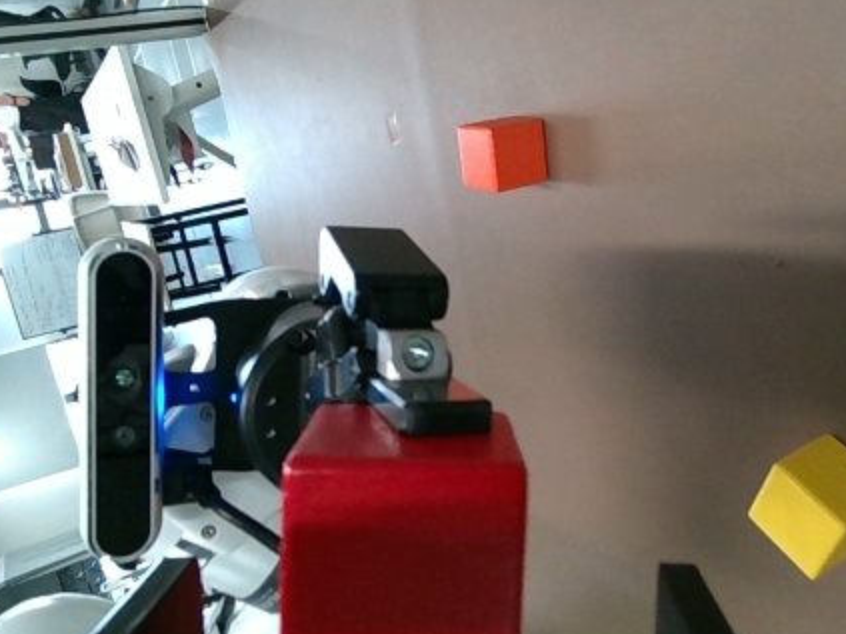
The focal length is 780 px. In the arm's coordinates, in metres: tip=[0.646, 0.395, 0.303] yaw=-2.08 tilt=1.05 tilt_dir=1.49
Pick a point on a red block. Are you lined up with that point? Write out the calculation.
Red block: at (401, 565)
Spot straight below the gripper: (521, 539)
Gap right in the image ≈ -0.014 m
Gap up in the image ≈ -0.008 m
Image right, in the arm's axes = (cos(yaw), sin(yaw)) = (cos(-2.08), sin(-2.08)) = (-0.487, -0.873)
Image up, in the arm's axes = (-sin(yaw), cos(yaw)) = (0.873, -0.487)
Move = gap right · image right + gap up · image up = -0.014 · (-0.487, -0.873) + (-0.008) · (0.873, -0.487) = (0.000, 0.016) m
Goal = tip + move = (0.646, 0.395) + (0.000, 0.016) = (0.646, 0.411) m
Distance to move = √(0.000² + 0.016²) = 0.016 m
Lined up (within 0.02 m)? 0.016 < 0.02, so yes
